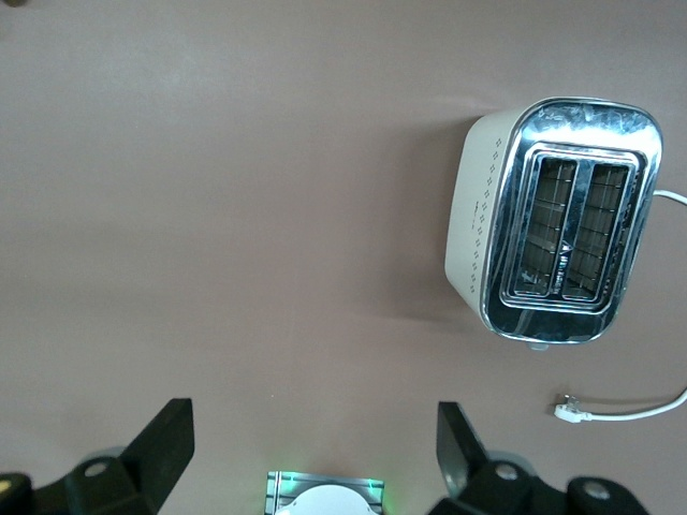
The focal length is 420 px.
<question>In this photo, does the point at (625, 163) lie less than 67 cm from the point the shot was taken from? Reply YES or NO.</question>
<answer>YES</answer>
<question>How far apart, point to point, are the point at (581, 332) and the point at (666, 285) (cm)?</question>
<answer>29.7 cm</answer>
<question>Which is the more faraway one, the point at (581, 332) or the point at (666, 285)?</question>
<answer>The point at (666, 285)</answer>
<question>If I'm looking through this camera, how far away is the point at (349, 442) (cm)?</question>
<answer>67.5 cm</answer>
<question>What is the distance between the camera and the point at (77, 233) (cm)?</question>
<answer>58.1 cm</answer>
